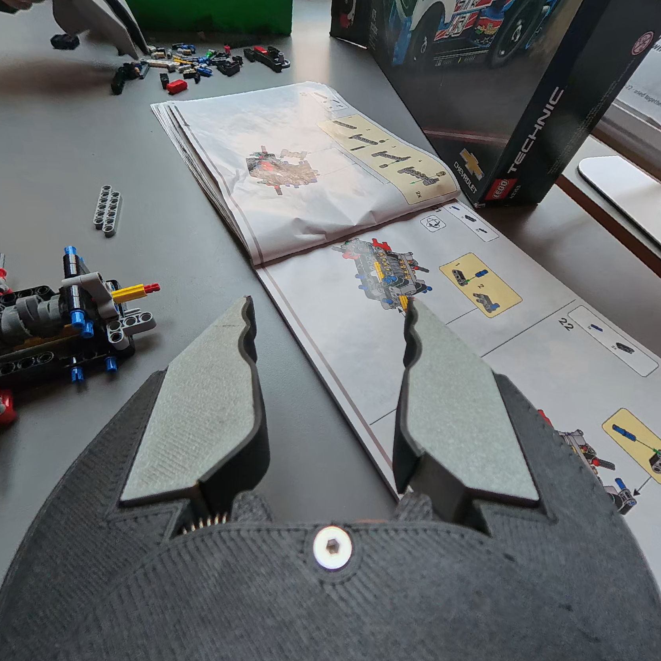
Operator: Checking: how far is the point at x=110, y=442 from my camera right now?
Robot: 7.1 cm.
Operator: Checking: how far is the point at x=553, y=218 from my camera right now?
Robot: 28.2 cm.
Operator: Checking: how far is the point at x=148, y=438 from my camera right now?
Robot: 7.2 cm.
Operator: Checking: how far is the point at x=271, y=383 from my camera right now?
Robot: 18.1 cm.
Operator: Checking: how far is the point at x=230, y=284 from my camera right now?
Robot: 21.7 cm.
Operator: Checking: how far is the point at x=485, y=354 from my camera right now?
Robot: 19.7 cm.
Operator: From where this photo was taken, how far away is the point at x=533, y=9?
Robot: 20.5 cm.
